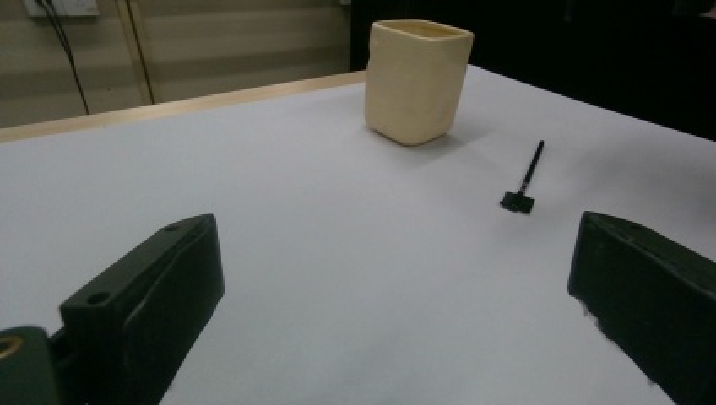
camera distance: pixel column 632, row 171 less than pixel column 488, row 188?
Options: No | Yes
No
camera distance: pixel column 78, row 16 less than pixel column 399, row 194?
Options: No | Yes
No
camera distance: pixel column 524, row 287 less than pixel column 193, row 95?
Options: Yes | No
Yes
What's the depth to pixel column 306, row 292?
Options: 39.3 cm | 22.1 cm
22.1 cm
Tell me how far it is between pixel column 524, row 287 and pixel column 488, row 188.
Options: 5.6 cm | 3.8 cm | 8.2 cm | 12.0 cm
12.0 cm
